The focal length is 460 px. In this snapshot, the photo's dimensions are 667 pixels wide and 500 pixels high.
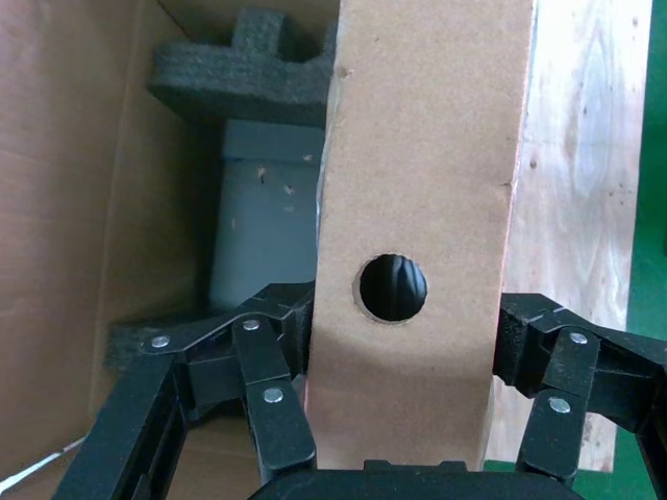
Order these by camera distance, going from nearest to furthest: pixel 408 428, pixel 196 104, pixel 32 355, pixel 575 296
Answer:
pixel 408 428 < pixel 32 355 < pixel 196 104 < pixel 575 296

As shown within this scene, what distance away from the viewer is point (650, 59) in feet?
3.373

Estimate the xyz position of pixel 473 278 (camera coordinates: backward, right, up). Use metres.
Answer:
(-0.118, 0.037, -0.008)

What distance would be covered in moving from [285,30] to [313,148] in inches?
4.58

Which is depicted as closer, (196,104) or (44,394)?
(44,394)

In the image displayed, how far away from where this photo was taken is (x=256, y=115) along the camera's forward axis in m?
0.462

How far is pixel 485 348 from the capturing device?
0.119 metres

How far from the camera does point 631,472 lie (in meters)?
0.962

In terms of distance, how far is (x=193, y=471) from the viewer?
364 mm

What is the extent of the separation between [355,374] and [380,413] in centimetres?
1.3

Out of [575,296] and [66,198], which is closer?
[66,198]

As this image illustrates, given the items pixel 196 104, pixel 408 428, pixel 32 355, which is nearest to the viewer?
pixel 408 428

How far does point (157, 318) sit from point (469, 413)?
1.322ft

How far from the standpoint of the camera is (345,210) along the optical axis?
12.2 centimetres

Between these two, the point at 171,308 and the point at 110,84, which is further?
the point at 171,308

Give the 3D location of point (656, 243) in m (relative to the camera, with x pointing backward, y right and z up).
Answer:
(-1.042, 0.782, 0.017)

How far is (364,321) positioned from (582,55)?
40.94 inches

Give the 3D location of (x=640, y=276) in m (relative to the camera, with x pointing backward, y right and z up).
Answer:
(-1.048, 0.746, -0.065)

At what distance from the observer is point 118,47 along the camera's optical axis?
394mm

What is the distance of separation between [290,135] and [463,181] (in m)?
0.391

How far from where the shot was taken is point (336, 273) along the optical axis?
0.405ft

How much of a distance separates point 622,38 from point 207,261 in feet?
3.168

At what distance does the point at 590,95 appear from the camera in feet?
3.036
